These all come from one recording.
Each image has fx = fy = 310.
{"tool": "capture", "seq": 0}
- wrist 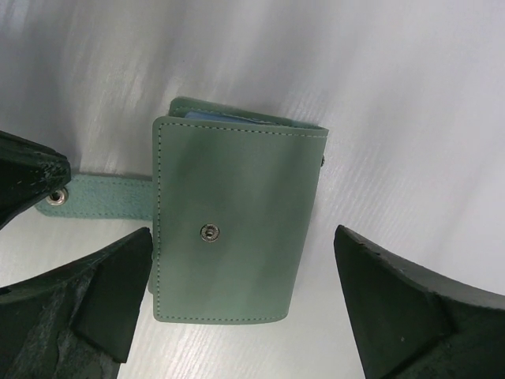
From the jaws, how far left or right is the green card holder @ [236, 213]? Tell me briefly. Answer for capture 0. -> Maybe 3 millimeters left.
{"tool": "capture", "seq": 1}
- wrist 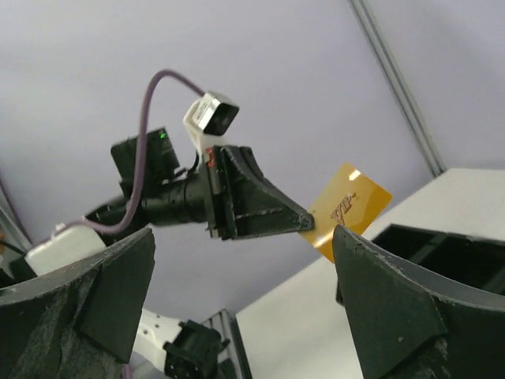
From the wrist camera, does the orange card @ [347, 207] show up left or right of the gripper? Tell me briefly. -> Right, no doubt.
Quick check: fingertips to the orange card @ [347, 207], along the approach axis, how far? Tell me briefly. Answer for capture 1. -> Roughly 91 millimeters ahead of the tips.
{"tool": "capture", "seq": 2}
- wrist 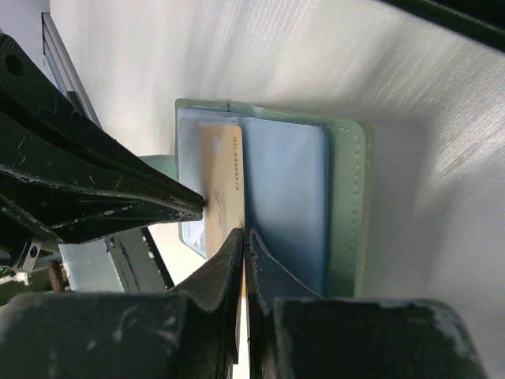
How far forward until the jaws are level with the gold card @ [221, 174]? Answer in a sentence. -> The gold card @ [221, 174] is 29 millimeters ahead.
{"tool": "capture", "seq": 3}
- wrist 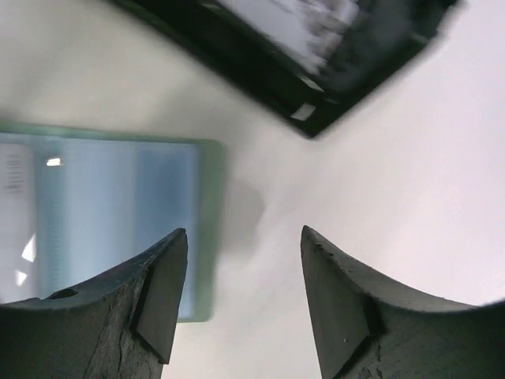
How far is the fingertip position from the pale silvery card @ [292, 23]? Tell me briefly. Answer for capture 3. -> 111 millimeters away.
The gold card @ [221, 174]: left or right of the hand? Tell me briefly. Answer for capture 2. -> Left, judging by the image.
